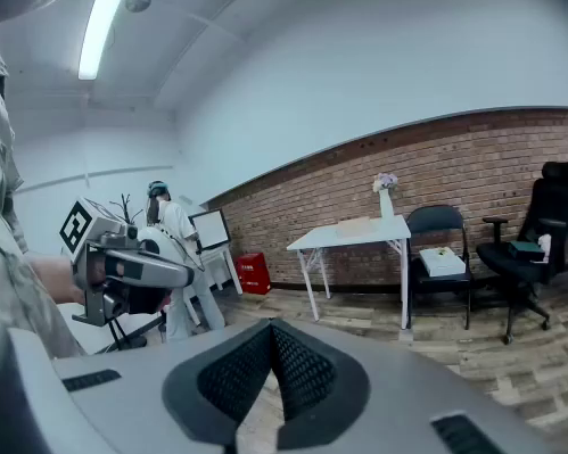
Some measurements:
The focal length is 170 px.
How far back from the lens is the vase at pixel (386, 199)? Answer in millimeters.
1304 mm

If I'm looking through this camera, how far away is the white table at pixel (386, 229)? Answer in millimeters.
1064 mm

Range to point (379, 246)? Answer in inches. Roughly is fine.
60 in

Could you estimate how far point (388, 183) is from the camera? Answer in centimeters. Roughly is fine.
123 cm

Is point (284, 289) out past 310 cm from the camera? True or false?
false

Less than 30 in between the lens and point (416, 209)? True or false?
false

